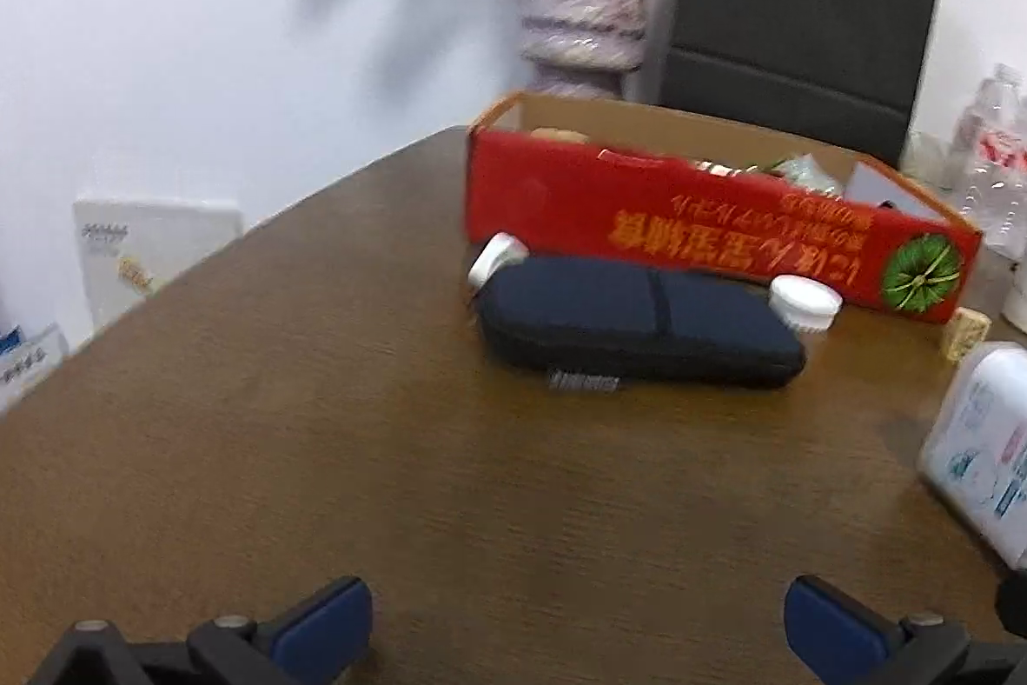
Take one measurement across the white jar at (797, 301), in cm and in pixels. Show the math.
True size: about 4.1 cm
Edge pixels: (769, 285), (834, 322)
Apparent size = sqrt((834 - 769)^2 + (322 - 285)^2) = 75 px
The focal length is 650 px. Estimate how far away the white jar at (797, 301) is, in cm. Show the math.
Depth = focal length * true size / apparent size = 650 * 4.1 / 75 = 35.5 cm
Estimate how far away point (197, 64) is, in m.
0.715
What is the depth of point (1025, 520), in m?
0.188
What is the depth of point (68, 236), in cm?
90.6
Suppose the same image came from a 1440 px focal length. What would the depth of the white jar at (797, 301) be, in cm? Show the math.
Depth = focal length * true size / apparent size = 1440 * 4.1 / 75 = 78.7 cm
